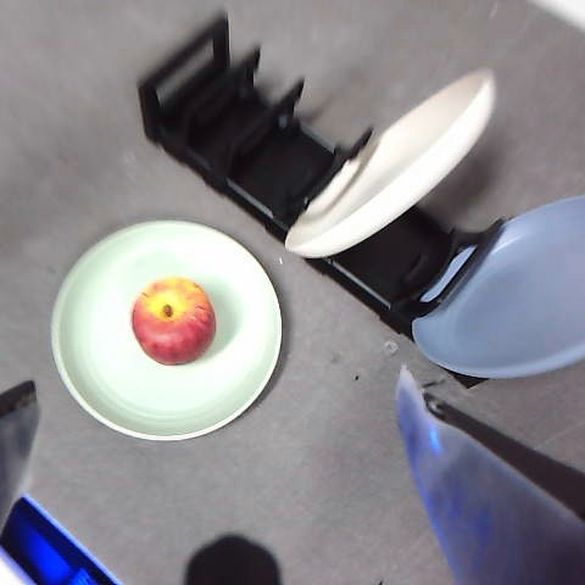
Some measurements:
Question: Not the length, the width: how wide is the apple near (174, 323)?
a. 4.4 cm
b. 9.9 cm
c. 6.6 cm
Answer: c

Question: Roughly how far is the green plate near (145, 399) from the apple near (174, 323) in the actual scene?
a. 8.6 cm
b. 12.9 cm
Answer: a

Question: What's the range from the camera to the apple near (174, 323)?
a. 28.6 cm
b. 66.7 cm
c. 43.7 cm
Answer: c

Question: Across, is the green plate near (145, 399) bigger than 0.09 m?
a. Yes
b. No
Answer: a

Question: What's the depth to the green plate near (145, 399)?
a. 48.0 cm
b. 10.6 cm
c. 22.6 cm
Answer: a

